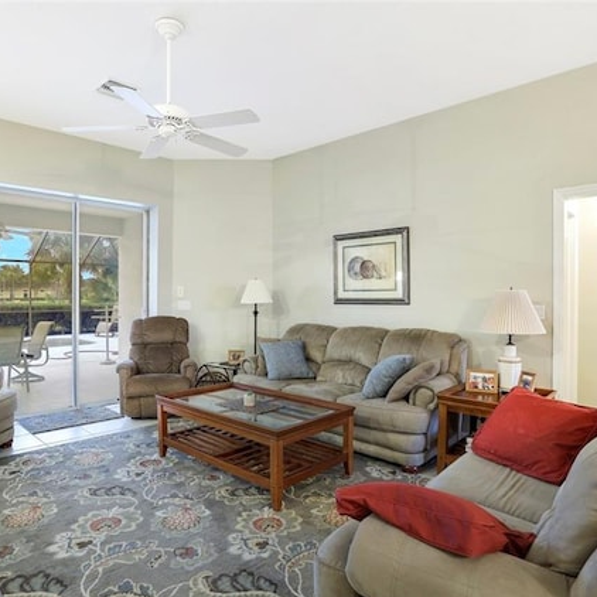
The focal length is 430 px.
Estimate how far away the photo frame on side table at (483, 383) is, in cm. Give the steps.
Edges: (465, 382), (498, 382)
Actual size: about 24.8 cm
Size in the image = 498 - 465 = 33 px
Distance from the camera = focal length * actual size / size in the image = 430 * 24.8 / 33 = 323.2 cm
